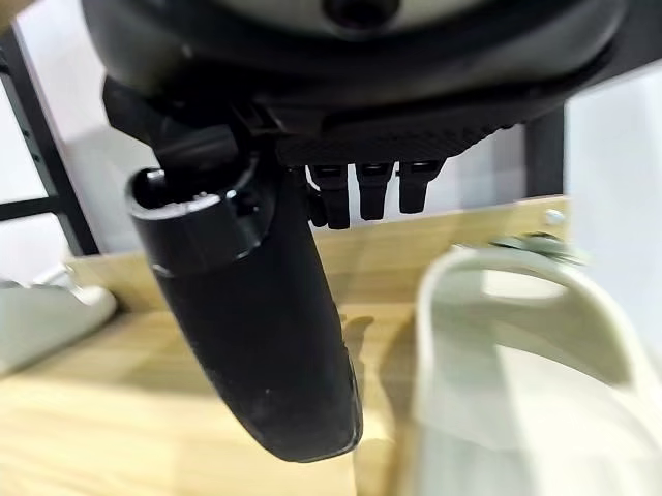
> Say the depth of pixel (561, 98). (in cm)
5.0 cm
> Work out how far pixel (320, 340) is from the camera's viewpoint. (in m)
0.069 m
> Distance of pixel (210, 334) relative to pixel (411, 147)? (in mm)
53 mm
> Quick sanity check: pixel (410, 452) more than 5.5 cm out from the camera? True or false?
true
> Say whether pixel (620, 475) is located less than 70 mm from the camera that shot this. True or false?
false
